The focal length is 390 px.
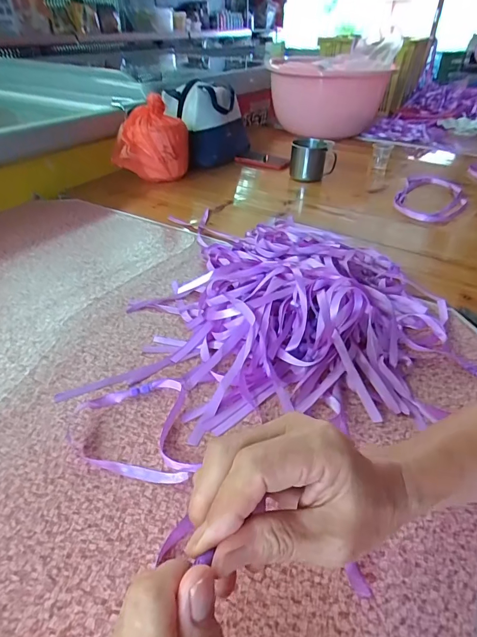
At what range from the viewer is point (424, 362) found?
1.405 ft

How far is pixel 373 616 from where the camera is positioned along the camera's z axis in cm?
24.9

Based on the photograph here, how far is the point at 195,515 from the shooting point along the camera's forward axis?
0.615 feet

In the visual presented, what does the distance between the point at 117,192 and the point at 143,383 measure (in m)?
0.581

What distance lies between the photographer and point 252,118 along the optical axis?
4.436ft

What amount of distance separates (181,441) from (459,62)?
2.753 meters

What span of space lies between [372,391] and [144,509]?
237mm

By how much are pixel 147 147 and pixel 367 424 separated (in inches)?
28.92

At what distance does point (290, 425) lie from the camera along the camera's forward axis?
0.207 m

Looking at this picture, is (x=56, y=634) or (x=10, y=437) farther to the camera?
(x=10, y=437)

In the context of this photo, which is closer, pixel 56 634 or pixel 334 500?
pixel 334 500

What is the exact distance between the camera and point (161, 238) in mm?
658

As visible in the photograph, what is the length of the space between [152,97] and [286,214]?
384 mm

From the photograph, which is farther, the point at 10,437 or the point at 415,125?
the point at 415,125

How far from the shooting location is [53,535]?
0.284m

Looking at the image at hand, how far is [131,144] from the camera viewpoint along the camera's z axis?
0.834 meters

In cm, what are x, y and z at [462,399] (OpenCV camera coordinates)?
(22.2, 8.0, 38.9)

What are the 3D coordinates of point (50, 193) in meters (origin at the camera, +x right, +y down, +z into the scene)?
(-0.382, -0.253, 0.798)

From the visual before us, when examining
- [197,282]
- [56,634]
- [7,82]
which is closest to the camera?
[56,634]

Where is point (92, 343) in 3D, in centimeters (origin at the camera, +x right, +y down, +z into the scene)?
(-16.7, 2.8, 44.9)

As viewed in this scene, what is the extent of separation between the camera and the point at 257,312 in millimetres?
428

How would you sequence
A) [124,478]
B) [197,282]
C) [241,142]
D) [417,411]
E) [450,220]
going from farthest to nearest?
[241,142] > [450,220] > [197,282] > [417,411] > [124,478]

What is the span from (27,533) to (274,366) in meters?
0.254
